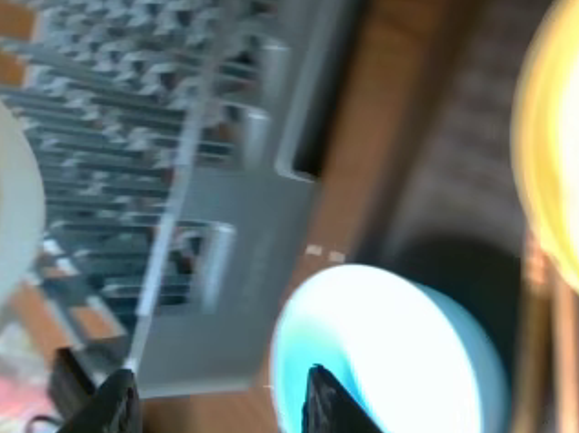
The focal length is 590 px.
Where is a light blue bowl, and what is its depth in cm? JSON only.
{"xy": [371, 326], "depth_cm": 32.1}
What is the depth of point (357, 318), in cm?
31.8
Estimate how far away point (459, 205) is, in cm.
29.6
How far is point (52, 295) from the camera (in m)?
0.478
